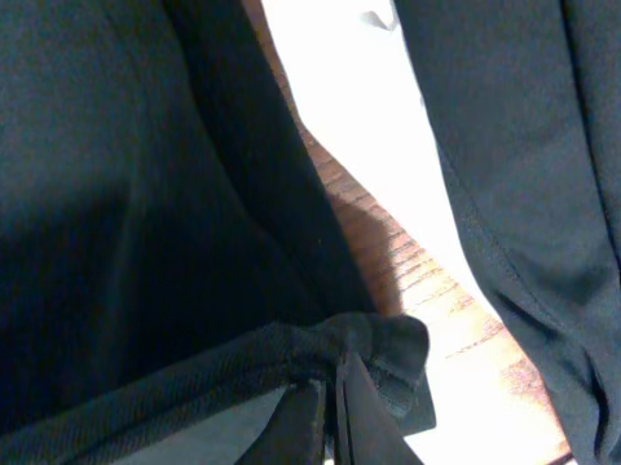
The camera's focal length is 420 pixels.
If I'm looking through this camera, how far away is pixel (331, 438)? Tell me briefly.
Close to 7.3 cm.
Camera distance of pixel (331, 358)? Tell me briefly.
Looks like 8.8 cm.
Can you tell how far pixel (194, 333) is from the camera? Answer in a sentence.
It's roughly 13.8 cm from the lens.
